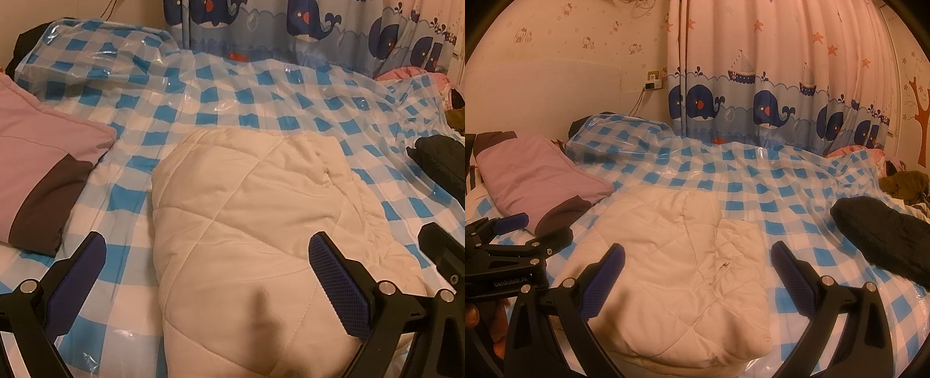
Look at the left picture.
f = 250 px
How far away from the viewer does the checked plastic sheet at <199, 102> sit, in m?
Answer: 0.673 meters.
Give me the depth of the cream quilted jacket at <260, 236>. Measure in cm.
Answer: The cream quilted jacket at <260, 236> sits about 19.8 centimeters away.
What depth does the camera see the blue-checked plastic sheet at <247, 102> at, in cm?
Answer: 69.4 centimeters or so.
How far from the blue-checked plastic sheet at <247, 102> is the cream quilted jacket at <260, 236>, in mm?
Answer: It's about 572 millimeters.
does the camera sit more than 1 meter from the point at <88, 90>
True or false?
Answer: False.
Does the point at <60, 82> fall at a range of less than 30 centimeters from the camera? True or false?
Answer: False.
